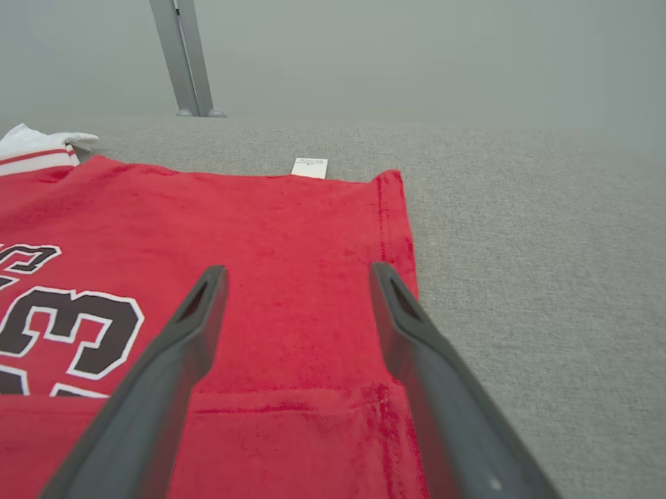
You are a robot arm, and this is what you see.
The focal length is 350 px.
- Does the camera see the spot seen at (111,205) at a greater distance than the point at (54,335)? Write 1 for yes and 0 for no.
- 1
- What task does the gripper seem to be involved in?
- Folding or handling red fabric
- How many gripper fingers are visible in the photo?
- Two
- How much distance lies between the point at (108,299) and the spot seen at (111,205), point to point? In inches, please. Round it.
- 3 inches
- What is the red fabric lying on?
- The red fabric is lying on a grey surface.
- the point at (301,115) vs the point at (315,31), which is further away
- The point at (301,115)
